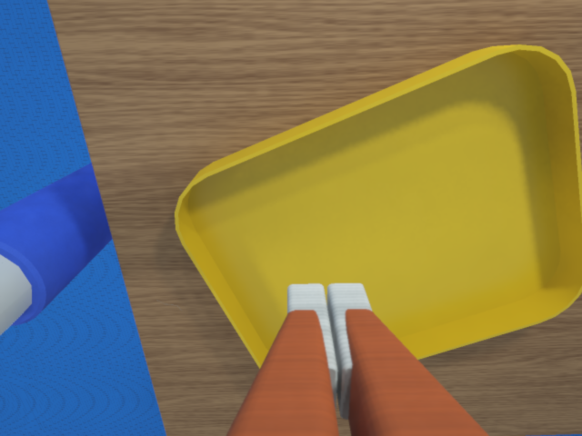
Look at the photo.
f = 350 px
Input: Has the tray @ [406, 206] got more than 0.17 m of space between it and the camera? True or false?
Output: True
Input: Where along the depth axis is the spot at pixel [43, 421], counting from the camera?
Output: Approx. 1.770 m
Input: What's the distance to the spot at pixel [387, 300] from the camera position?
Output: Approx. 0.315 m
